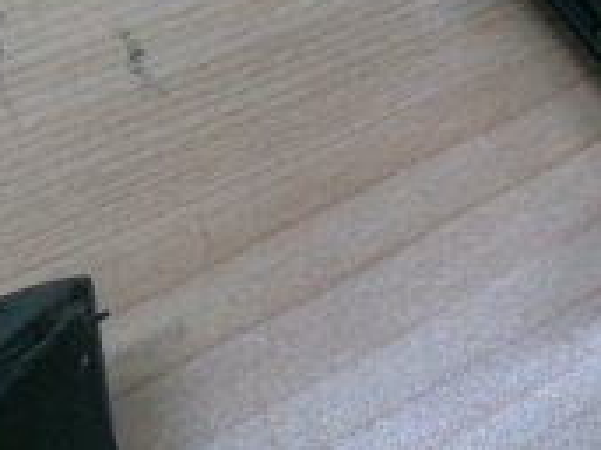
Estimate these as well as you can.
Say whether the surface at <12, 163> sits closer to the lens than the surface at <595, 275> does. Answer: no
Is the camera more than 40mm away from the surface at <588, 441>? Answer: yes
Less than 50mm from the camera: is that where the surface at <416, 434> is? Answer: no
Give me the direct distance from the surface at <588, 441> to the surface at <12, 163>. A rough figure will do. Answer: 93mm
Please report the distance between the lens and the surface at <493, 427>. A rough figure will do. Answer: 94mm
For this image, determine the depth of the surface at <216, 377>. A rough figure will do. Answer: 102mm
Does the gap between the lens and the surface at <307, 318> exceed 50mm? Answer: yes
